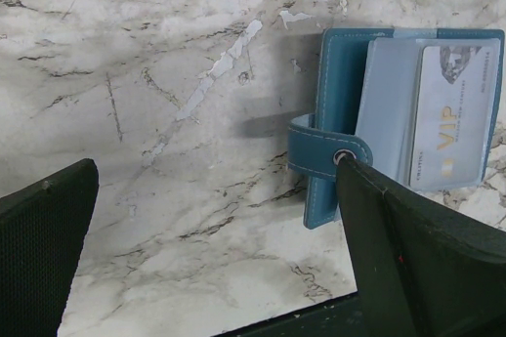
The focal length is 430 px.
- If I push the pale silvery card @ (459, 64) from its left side, will it move away from the centre or toward the centre of the photo?
= away from the centre
- Is the pale silvery card @ (459, 64)'s center x pixel coordinate less than the wallet's?
= no
- A scan reads the image's pixels row by row starting from the bottom. Which does it reach first, the wallet or the pale silvery card @ (459, 64)?
= the wallet
